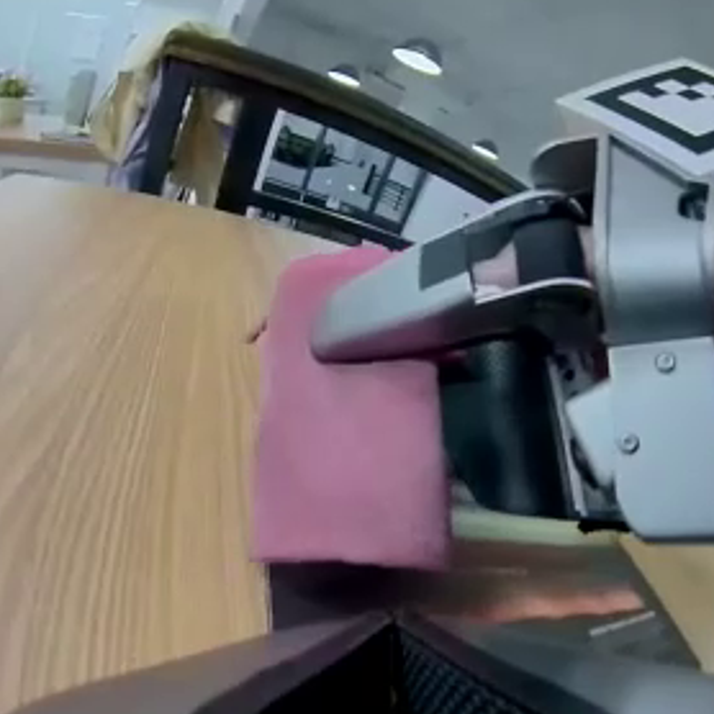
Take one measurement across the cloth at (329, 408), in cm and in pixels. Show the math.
Physical size ≈ 7.0 cm
Opposite edges: (260, 408), (440, 408)
Apparent size = 440 - 260 = 180 px
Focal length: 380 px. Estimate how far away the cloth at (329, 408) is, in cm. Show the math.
Distance = focal length · physical size / apparent size = 380 · 7.0 / 180 = 14.8 cm
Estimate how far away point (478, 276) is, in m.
0.12
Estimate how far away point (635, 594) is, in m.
0.20
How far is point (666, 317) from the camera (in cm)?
9.5
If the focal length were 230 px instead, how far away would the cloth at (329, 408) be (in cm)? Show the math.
Distance = focal length · physical size / apparent size = 230 · 7.0 / 180 = 8.9 cm
